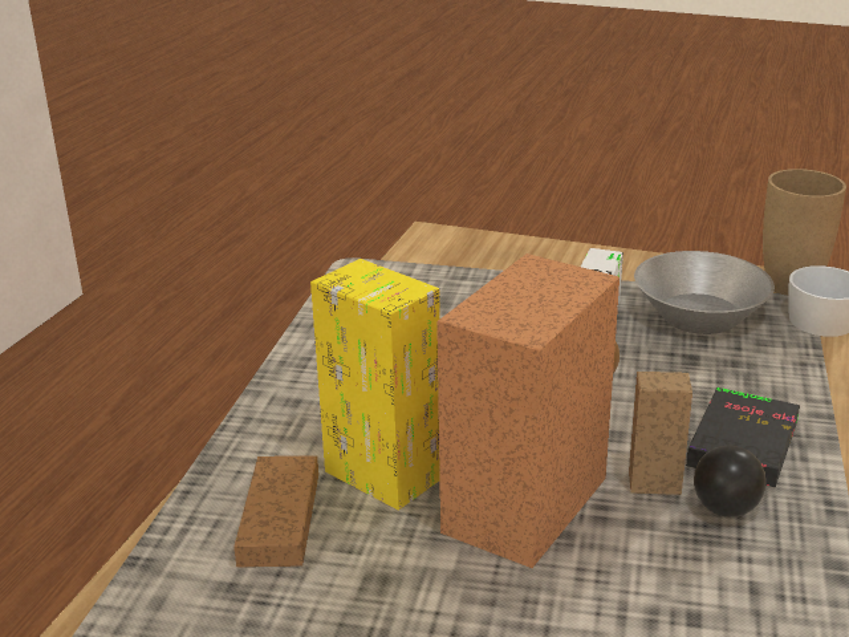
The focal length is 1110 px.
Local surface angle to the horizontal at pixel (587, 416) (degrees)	90
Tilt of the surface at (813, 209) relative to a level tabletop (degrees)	90
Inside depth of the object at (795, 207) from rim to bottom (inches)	3
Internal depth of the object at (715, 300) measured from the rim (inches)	1
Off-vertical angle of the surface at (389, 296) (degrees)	90
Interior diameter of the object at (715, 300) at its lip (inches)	4
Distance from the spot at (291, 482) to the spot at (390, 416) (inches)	3
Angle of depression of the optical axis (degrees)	28
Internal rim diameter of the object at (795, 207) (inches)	2
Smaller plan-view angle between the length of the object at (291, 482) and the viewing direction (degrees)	2
